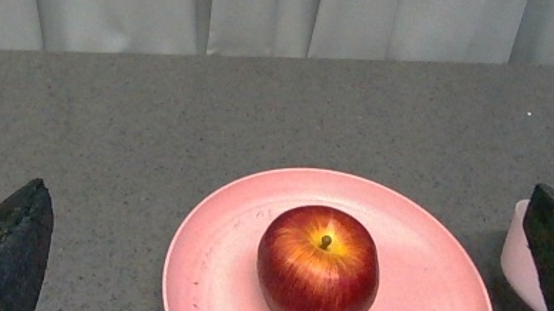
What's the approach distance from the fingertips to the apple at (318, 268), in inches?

Around 6.8in to go.

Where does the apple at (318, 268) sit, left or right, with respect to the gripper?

Easy: right.

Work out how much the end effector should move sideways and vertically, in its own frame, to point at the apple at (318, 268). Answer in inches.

Shift 1.7in right and 7.9in down.

